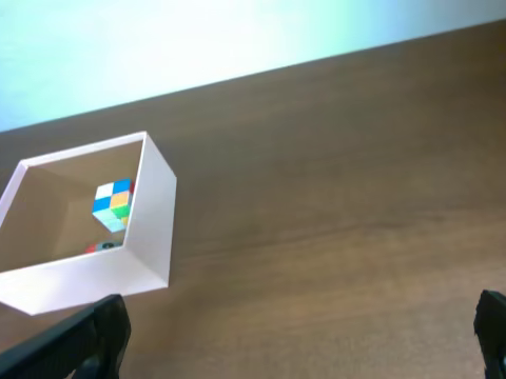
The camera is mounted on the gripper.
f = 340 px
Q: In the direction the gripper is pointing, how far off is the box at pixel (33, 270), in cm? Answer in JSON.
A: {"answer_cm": 21.5}
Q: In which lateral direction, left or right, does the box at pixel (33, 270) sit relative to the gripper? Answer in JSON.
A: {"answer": "left"}
